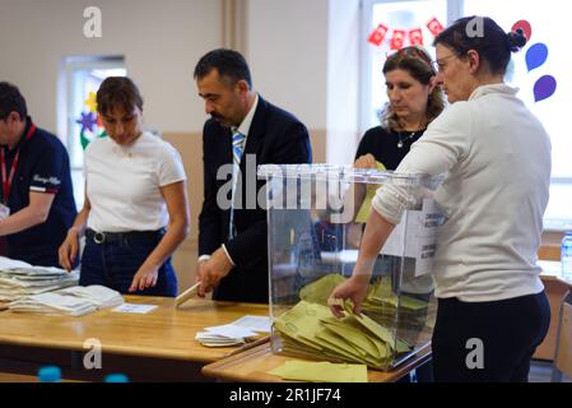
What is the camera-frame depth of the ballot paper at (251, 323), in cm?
196.5
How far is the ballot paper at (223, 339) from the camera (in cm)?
173.5
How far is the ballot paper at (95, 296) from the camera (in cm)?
226.6
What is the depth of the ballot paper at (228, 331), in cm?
180.6
